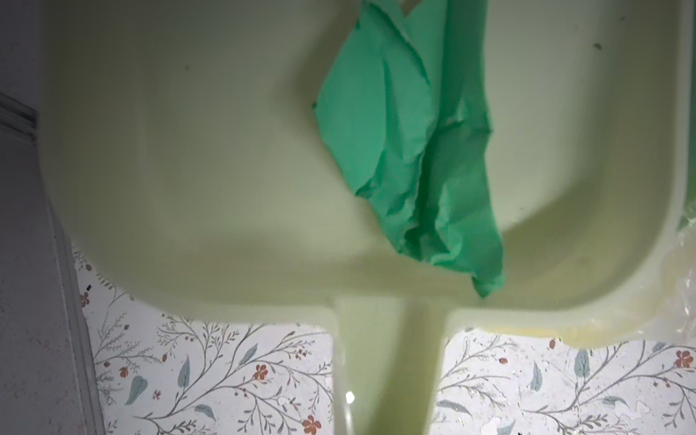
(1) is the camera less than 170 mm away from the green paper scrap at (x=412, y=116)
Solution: Yes.
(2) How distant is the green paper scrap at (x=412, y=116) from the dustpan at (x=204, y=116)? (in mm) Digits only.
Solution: 49
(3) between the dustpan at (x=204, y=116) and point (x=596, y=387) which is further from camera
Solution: point (x=596, y=387)
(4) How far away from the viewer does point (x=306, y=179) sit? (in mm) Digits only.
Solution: 105
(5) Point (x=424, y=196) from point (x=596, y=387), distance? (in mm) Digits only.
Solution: 381
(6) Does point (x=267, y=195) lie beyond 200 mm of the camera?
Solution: No.
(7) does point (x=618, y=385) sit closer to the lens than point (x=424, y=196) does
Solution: No.
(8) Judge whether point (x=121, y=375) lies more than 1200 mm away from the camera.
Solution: No.
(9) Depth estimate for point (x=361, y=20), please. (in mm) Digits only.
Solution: 98
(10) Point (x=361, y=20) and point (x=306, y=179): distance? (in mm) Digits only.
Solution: 37
